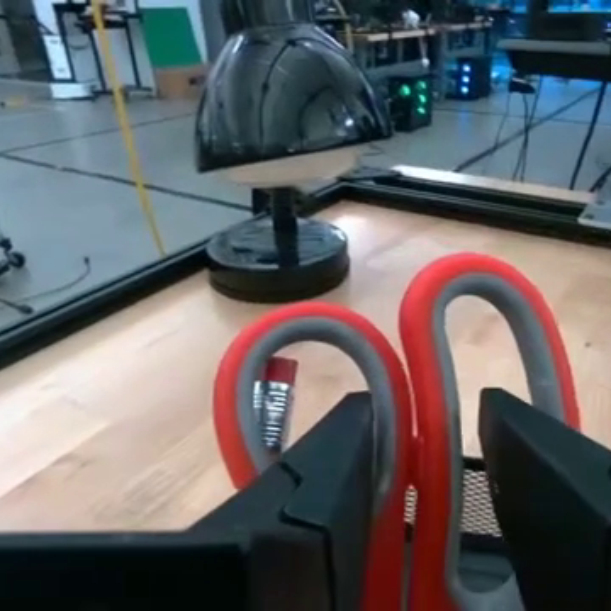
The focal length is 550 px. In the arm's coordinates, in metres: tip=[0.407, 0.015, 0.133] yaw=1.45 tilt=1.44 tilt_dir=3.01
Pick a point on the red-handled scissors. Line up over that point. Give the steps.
Red-handled scissors: at (408, 399)
Going straight down, the gripper lands at: (421, 406)
Error right in the image ~ -0.002 m
Error up in the image ~ 0.001 m
Image right, in the arm's axes = (cos(yaw), sin(yaw)) = (cos(1.45), sin(1.45)) = (0.121, 0.993)
Image up, in the arm's axes = (-sin(yaw), cos(yaw)) = (-0.993, 0.121)
Move = error right * image right + error up * image up = -0.002 * (0.121, 0.993) + 0.001 * (-0.993, 0.121) = (-0.001, -0.002) m
New position = tip + move = (0.407, 0.015) + (-0.001, -0.002) = (0.406, 0.013) m
Distance to move = sqrt((-0.001)**2 + (-0.002)**2) = 0.002 m
Lined up to begin with (within 0.02 m)? 0.002 < 0.02, so yes
